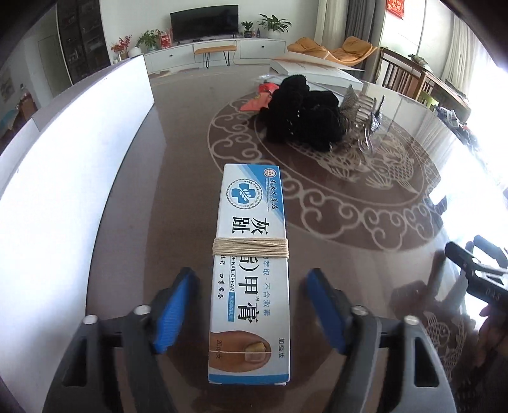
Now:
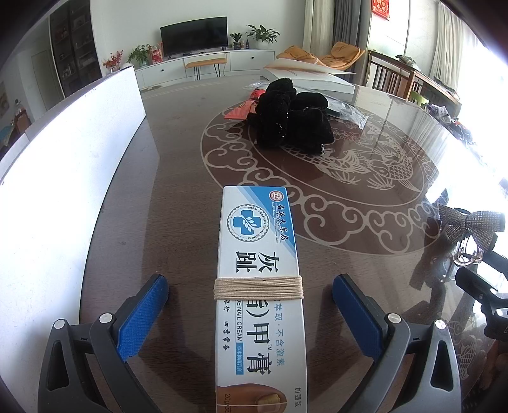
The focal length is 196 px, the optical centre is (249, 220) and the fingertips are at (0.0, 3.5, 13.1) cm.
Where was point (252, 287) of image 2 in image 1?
[245, 245]
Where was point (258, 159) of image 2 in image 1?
[263, 152]
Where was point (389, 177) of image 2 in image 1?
[388, 176]
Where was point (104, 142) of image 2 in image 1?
[114, 130]
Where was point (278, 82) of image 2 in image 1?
[292, 78]
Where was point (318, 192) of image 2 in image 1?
[317, 187]
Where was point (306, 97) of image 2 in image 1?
[318, 95]
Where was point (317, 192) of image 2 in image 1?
[316, 187]
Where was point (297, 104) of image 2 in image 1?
[308, 101]
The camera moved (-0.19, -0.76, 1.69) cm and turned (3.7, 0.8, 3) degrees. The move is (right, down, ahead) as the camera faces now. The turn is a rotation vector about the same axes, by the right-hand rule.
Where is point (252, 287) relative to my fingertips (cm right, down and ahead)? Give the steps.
Match in image 1: (245, 245)
Lens distortion: too large to triangulate
Estimated depth ≈ 8.8 cm
Right of the camera = (x − centre x) × depth ÷ focal length = (252 − 249) × 8.8 ÷ 196 = 0.1 cm
Down from the camera = (y − centre y) × depth ÷ focal length = (287 − 220) × 8.8 ÷ 196 = 3.0 cm
Offset = (right, down, depth) − fingertips = (0.1, 3.0, 8.8) − (0.0, 3.5, 13.1) = (0.1, -0.5, -4.3) cm
Between the fingers? maybe
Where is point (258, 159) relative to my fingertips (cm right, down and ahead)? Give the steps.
Match in image 1: (263, 152)
Lens distortion: small
With the camera's turn undone = (263, 152) rotated by (-3.7, -0.8, -3) degrees = (257, 165)
Disparity in y = 165 − 159 = 6 px, too small to triangulate
Estimated depth ≈ 18.7 cm
Right of the camera ≈ 0.9 cm
Down from the camera ≈ -6.1 cm
Offset = (right, down, depth) − fingertips = (0.9, -6.1, 18.7) − (0.0, 3.5, 13.1) = (0.9, -9.6, 5.6) cm
Between the fingers? no
